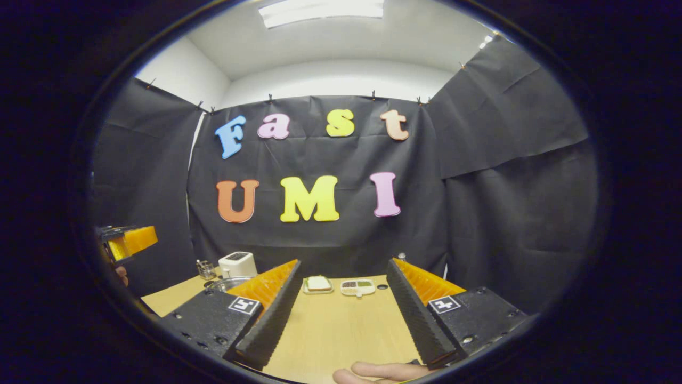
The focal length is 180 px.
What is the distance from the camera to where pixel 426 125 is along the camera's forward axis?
111.6 centimetres

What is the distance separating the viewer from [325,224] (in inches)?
39.93

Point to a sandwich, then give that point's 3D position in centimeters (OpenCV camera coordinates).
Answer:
(318, 284), at (-11.3, 47.2, 70.4)

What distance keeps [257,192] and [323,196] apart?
1.395 ft

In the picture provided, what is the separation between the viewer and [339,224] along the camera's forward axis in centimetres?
101.6

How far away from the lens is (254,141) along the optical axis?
103.1 centimetres

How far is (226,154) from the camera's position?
3.136 ft

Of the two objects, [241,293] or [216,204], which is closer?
[241,293]

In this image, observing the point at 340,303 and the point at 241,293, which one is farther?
the point at 340,303

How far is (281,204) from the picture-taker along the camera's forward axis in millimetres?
1019

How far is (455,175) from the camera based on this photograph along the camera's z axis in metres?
0.88

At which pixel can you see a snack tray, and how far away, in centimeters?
(358, 287), 70.3 centimeters

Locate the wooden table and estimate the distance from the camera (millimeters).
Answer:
(335, 326), 417 millimeters

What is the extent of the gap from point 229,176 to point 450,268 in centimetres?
160.9

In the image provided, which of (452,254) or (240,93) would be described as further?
(240,93)

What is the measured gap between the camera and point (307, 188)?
104.9 cm

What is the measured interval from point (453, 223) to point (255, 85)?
2297mm

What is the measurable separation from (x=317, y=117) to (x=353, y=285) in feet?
4.01

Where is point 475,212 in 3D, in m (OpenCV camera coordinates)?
(0.712, 0.097, 0.712)

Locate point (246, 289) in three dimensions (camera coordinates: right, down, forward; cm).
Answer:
(-6.3, 7.1, 8.5)
